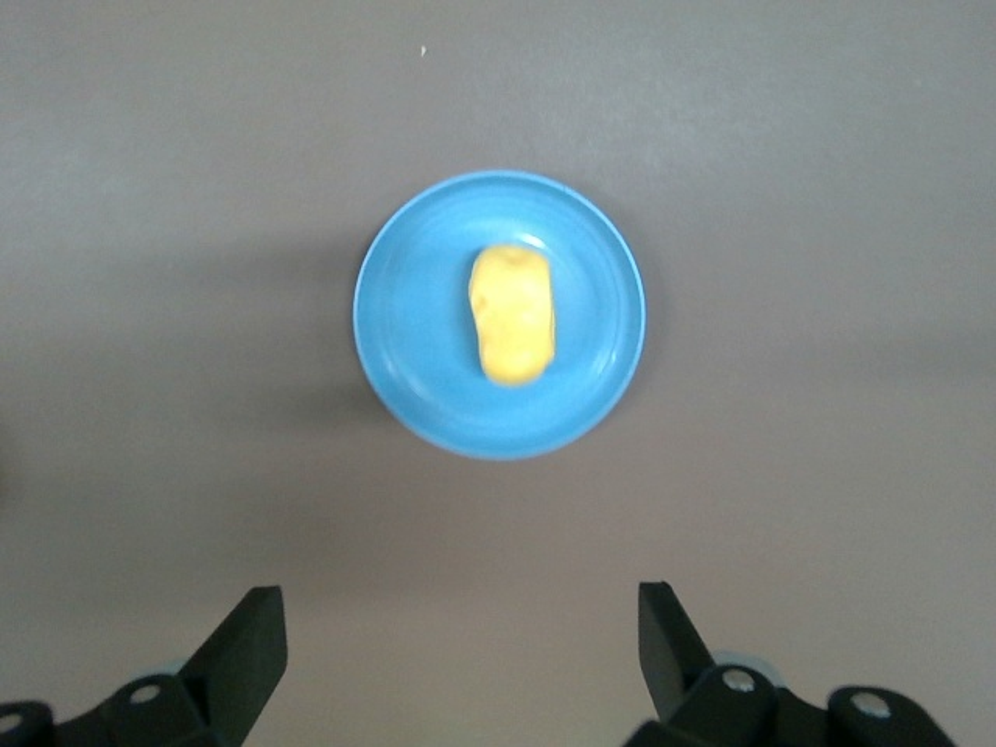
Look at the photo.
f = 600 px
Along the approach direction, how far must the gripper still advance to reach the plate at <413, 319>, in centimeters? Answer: Something like 27.2 centimeters.
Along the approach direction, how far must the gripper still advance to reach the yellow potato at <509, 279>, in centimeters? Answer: Something like 23.1 centimeters.
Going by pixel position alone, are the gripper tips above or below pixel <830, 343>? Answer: In the image, the gripper tips are below pixel <830, 343>.
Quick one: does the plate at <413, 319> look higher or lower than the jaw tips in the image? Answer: The plate at <413, 319> is higher in the image.
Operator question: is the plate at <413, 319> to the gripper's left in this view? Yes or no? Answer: yes
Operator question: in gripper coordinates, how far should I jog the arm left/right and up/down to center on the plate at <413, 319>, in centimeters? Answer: To center the plate at <413, 319> on the tool axis, the gripper moves 4.9 centimeters to the left and 6.8 centimeters up.
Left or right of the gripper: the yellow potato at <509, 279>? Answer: Going by the photo, right.
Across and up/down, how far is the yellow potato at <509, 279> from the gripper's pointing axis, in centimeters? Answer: You'd move 1.8 centimeters to the right and 9.5 centimeters up.
